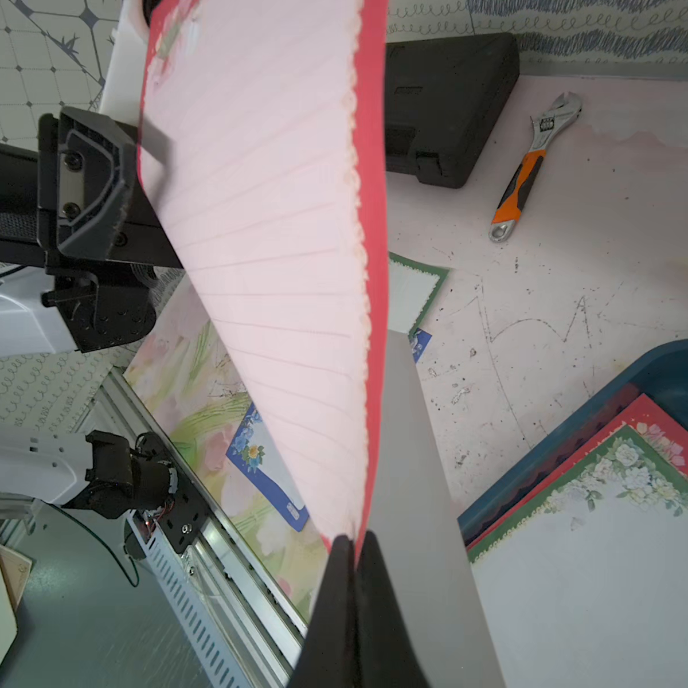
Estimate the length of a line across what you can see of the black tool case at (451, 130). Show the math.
Physical span ~ 20.4 cm
Endpoints: (451, 37), (451, 187)
Span in the image = 187 - 37 = 150 px
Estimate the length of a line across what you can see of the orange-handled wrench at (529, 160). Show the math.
Physical span ~ 19.3 cm
Endpoints: (489, 231), (569, 91)
Span in the image = sqrt((569 - 489)**2 + (231 - 91)**2) = 161 px
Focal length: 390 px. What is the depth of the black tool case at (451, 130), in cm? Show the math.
Distance = focal length * physical span / span in the image = 390 * 20.4 / 150 = 53.0 cm
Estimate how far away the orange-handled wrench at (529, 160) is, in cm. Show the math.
Distance = focal length * physical span / span in the image = 390 * 19.3 / 161 = 46.8 cm
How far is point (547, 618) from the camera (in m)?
0.322
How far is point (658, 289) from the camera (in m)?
0.373
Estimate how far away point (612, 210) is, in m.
0.418
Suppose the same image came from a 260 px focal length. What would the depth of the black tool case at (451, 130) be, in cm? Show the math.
Distance = focal length * physical span / span in the image = 260 * 20.4 / 150 = 35.4 cm
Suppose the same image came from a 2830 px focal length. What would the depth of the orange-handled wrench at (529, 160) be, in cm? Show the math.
Distance = focal length * physical span / span in the image = 2830 * 19.3 / 161 = 339.2 cm
